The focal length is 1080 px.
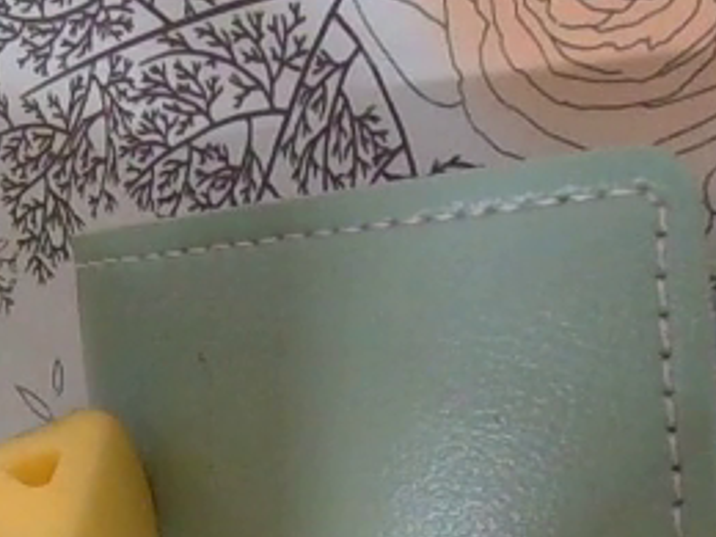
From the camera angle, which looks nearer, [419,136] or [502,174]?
[502,174]

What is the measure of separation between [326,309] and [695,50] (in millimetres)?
37

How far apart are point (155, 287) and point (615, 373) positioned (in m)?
0.049

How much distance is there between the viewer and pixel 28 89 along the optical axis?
0.136m

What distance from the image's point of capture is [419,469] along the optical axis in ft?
0.294

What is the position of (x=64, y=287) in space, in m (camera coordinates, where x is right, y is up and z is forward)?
(-0.037, -0.003, 0.137)

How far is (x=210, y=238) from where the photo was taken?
0.103 meters

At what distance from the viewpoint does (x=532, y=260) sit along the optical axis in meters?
0.083

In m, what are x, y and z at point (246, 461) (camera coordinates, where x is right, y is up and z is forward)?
(-0.011, -0.018, 0.102)

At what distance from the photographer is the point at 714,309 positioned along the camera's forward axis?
82mm

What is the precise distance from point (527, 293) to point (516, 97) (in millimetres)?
23

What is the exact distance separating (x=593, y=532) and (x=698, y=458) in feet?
0.034

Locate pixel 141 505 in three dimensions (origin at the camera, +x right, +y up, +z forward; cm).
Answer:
(-2.2, -2.4, 10.6)

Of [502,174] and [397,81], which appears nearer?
[502,174]

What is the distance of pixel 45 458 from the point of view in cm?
9.7

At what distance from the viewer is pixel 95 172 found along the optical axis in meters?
0.131

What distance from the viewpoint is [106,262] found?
11.2 centimetres

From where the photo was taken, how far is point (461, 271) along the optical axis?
8.7 centimetres

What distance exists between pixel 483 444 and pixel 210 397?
3.0cm
